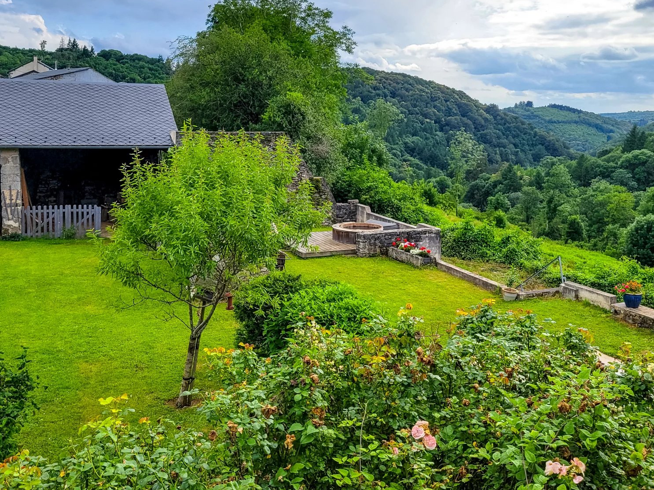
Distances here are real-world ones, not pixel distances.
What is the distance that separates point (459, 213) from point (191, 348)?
39.7 metres

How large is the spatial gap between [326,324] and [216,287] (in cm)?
148

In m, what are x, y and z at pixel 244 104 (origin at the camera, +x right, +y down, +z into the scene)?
(-3.90, -6.62, 26.07)

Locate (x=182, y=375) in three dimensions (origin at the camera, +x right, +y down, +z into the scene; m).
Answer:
(-2.11, 1.91, 8.12)

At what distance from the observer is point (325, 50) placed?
3541cm

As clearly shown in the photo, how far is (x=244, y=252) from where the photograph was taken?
6.77 metres

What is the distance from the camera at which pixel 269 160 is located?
8119mm

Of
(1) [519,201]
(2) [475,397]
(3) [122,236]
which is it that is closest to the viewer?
(2) [475,397]

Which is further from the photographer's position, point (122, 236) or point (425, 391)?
point (122, 236)

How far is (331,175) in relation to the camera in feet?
77.8

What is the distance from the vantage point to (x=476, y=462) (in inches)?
143

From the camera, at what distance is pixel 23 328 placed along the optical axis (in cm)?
965

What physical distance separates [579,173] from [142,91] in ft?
206

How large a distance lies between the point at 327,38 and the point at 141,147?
72.6 feet

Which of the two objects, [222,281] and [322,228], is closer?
[222,281]

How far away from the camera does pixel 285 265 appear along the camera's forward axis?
48.0 ft

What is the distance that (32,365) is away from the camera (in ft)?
26.8

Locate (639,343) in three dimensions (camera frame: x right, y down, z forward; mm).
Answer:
(5617, 1777, 10046)

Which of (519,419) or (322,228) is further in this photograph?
(322,228)

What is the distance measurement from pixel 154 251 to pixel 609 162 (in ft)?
240

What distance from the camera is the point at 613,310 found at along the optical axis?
1173cm

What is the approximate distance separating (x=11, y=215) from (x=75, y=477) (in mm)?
15758

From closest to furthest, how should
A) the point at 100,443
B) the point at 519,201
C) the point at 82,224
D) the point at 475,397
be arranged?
the point at 100,443
the point at 475,397
the point at 82,224
the point at 519,201
